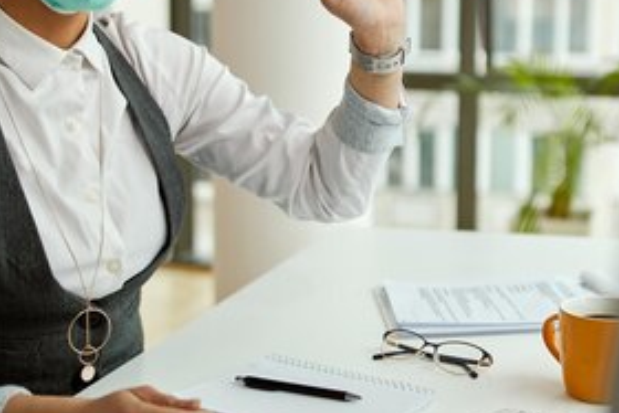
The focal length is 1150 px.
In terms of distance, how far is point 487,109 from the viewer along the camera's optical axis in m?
4.64

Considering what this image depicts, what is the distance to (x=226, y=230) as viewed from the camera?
3.81m

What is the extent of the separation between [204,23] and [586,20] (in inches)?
64.9

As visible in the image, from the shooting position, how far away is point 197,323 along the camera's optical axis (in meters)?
1.46

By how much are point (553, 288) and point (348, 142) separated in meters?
0.36

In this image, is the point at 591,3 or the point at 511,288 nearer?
the point at 511,288

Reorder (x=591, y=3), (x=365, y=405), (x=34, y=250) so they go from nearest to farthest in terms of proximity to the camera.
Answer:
(x=365, y=405), (x=34, y=250), (x=591, y=3)

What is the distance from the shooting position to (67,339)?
1.43 metres

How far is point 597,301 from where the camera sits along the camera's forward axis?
1183 mm

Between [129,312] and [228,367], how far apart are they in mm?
295

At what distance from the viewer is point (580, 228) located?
14.1 ft

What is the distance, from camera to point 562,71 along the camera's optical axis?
4274 mm

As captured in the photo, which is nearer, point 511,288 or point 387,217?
point 511,288

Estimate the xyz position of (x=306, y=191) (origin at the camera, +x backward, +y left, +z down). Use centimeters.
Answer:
(-176, 0, -2)

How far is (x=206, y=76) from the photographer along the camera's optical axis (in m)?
1.75

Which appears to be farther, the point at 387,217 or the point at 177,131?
the point at 387,217

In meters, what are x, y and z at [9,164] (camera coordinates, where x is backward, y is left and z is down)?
(-1.39, 0.35, -0.05)

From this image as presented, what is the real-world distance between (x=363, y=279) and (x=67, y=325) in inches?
17.4

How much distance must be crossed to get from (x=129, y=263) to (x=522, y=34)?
3.32 meters

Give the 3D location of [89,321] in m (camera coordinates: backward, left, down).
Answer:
(-1.45, 0.27, 0.14)

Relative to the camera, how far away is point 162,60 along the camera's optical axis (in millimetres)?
1701

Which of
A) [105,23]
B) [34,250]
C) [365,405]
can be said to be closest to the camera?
[365,405]

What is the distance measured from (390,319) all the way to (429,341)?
0.11 m
